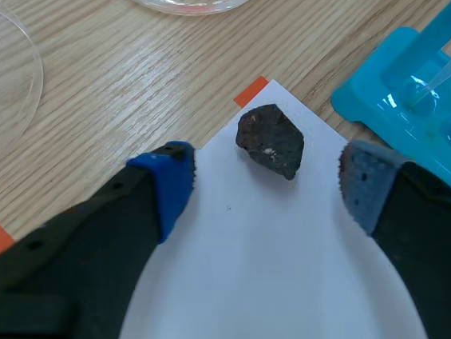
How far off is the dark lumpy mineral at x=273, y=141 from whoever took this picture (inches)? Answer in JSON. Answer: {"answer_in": 4.5}
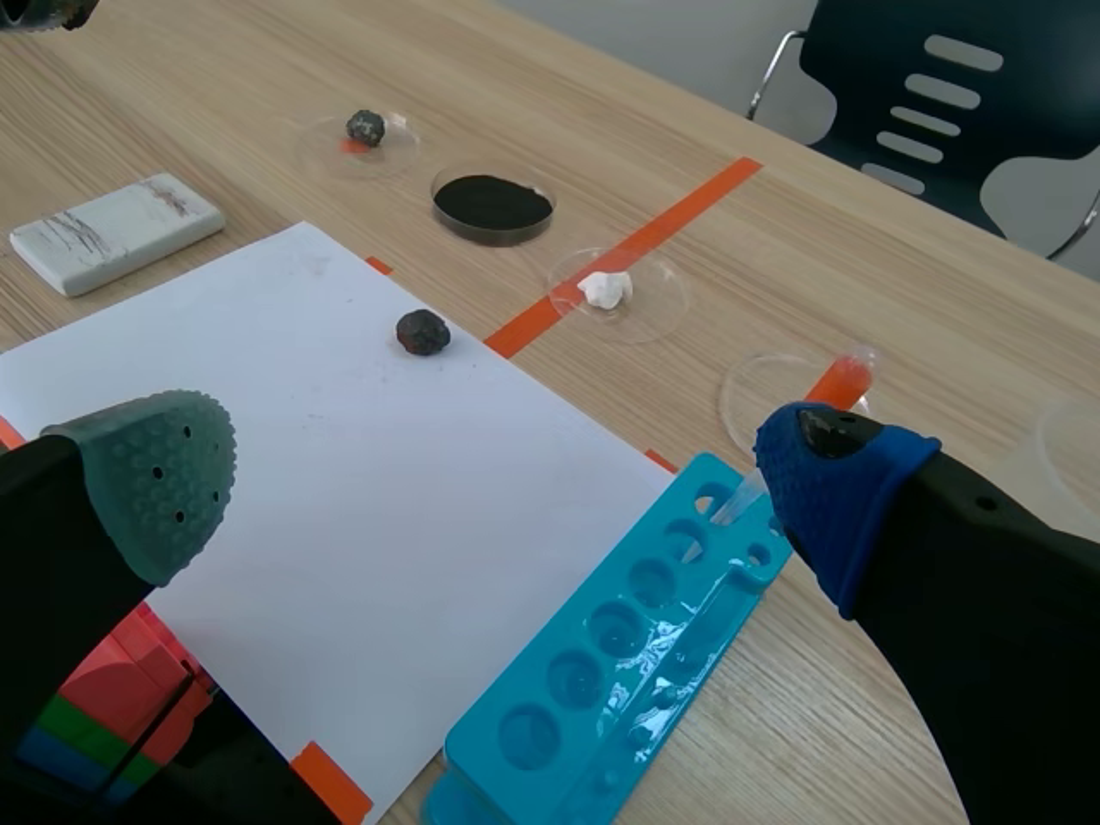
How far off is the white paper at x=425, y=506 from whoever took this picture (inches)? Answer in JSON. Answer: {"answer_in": 12.6}
